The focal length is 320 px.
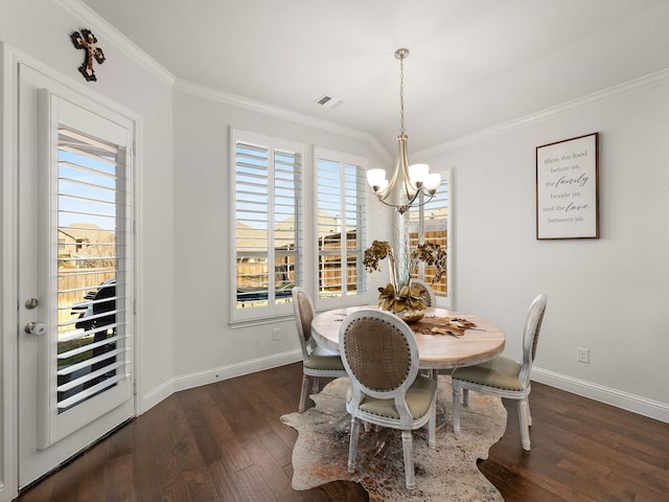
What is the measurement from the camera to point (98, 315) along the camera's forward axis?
218 centimetres

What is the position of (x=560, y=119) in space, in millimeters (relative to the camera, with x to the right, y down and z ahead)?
(2176, -1261, 3104)

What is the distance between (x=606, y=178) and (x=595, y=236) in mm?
514

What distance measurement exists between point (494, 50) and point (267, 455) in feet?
11.3

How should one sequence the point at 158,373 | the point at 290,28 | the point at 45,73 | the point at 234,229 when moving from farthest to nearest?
the point at 234,229
the point at 158,373
the point at 290,28
the point at 45,73

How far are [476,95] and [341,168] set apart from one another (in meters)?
1.71

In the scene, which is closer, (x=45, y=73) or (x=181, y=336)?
(x=45, y=73)

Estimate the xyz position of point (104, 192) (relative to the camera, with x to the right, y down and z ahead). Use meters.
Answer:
(-1.63, -0.41, 2.28)

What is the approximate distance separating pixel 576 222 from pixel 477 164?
1257 mm

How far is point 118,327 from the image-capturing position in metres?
2.42

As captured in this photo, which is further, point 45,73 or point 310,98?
point 310,98

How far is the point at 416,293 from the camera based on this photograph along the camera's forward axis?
8.07ft

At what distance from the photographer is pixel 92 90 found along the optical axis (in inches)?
86.9

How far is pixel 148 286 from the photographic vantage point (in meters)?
2.73

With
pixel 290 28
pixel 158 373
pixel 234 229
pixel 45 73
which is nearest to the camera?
pixel 45 73

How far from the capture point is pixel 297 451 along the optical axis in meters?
2.13

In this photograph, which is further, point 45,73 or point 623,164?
point 623,164

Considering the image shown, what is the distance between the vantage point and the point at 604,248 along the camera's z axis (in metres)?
2.82

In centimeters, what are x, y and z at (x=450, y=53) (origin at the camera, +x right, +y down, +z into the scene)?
(94, -161, 264)

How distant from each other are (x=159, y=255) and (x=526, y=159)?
3.72 metres

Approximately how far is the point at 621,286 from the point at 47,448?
428 cm

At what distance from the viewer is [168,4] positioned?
2121 mm

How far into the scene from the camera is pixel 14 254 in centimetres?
175
